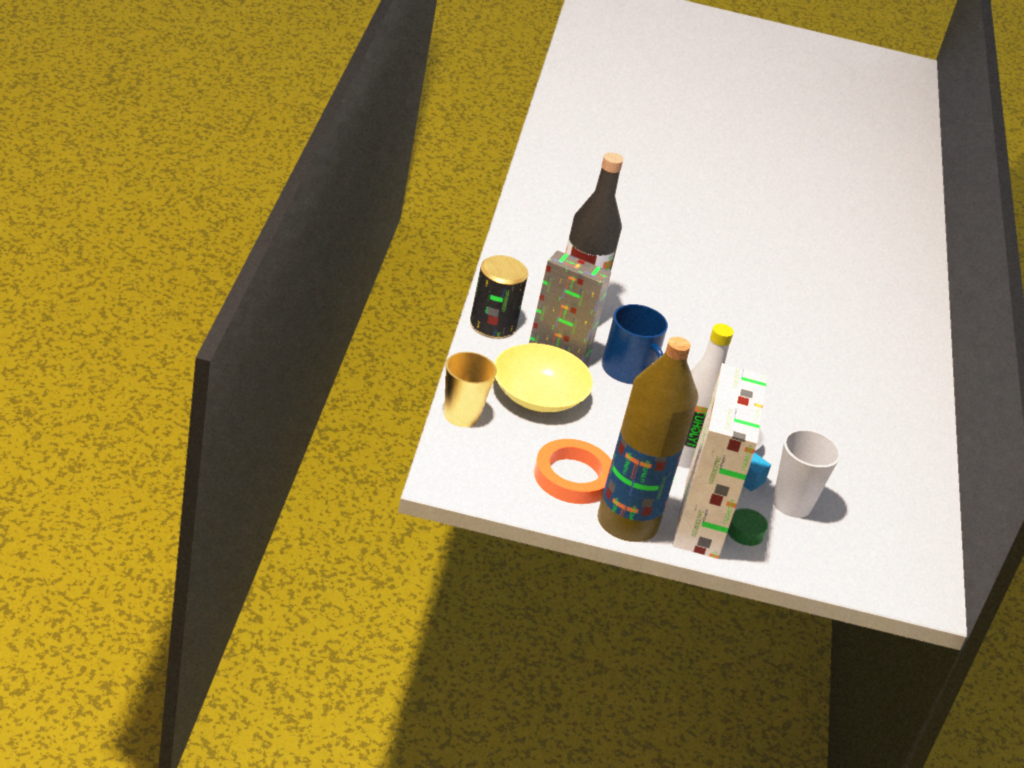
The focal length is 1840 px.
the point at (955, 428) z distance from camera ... 2.87 meters.
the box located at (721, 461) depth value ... 2.43 meters.
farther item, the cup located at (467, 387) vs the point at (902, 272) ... The point at (902, 272).
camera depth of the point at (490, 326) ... 2.82 meters.
